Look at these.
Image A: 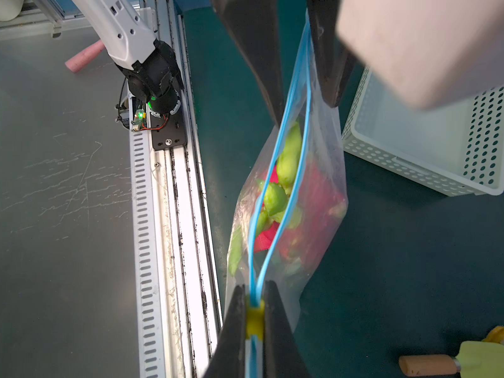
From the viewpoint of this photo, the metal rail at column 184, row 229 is 40 centimetres away.
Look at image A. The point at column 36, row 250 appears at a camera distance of 38 centimetres.
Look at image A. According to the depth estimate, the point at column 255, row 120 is 46 centimetres from the camera.
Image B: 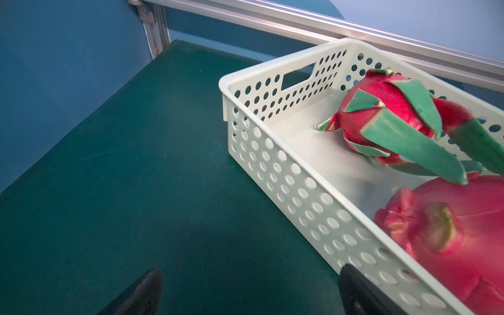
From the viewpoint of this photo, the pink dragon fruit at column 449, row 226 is 12 centimetres away.
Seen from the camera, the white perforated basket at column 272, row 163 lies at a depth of 15 centimetres.
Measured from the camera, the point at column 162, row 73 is 29 centimetres away.
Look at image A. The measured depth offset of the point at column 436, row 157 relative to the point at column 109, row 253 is 7 centimetres.
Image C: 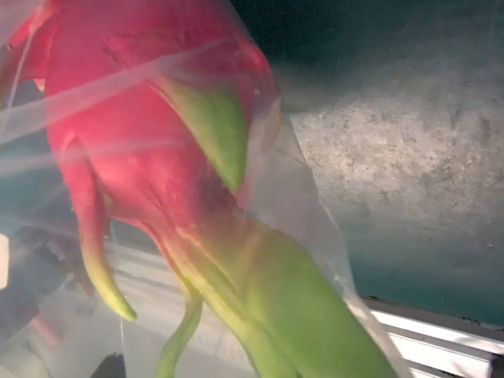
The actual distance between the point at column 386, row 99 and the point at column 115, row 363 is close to 19 centimetres.
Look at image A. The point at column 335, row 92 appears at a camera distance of 12 centimetres.
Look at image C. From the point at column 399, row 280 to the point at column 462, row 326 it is 5 centimetres.
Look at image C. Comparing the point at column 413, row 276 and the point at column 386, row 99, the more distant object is the point at column 413, row 276.
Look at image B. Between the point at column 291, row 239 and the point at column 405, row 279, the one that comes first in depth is the point at column 405, row 279.
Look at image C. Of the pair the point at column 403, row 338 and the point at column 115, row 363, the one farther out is the point at column 403, row 338.
